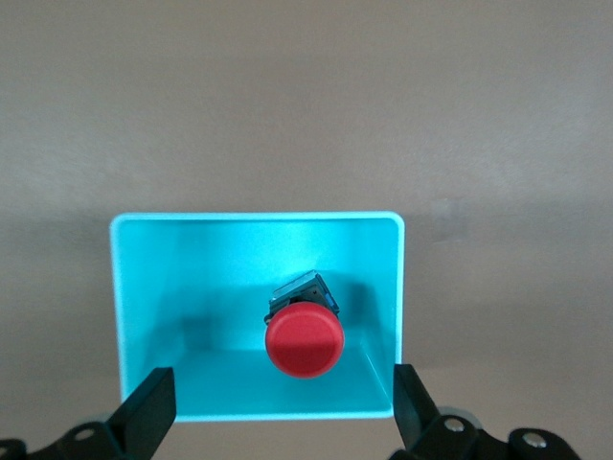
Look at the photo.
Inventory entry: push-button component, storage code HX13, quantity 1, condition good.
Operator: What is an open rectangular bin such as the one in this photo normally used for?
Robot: Holding or storing items
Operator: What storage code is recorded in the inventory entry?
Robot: The recorded storage code is HX13.
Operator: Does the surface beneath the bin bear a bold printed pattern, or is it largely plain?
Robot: The surface is largely plain, with only soft variations in shading.
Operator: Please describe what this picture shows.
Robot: A bright blue rectangular bin holding an object with a round red top and a dark base rests on a plain greyish-brown surface, with two black gripper fingers visible at the lower edge.
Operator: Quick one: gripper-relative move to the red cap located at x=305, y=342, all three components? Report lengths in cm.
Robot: right 0.8; up 0.9; forward 1.4
